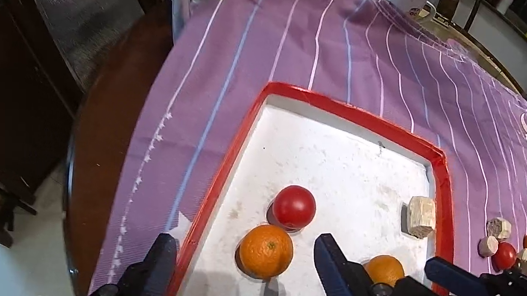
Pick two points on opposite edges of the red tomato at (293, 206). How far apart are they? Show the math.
Real size ≈ 3.1 cm
Edge pixels: (279, 192), (309, 222)
Size in the image = √((309 - 279)² + (222 - 192)²) = 42 px
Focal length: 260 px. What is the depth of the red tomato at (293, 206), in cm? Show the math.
Depth = focal length · real size / size in the image = 260 · 3.1 / 42 = 19.2 cm
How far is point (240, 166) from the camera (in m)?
0.220
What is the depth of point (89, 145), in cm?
25.6
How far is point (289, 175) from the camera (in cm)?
21.9
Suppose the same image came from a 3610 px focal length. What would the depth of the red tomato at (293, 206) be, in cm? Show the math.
Depth = focal length · real size / size in the image = 3610 · 3.1 / 42 = 266.5 cm
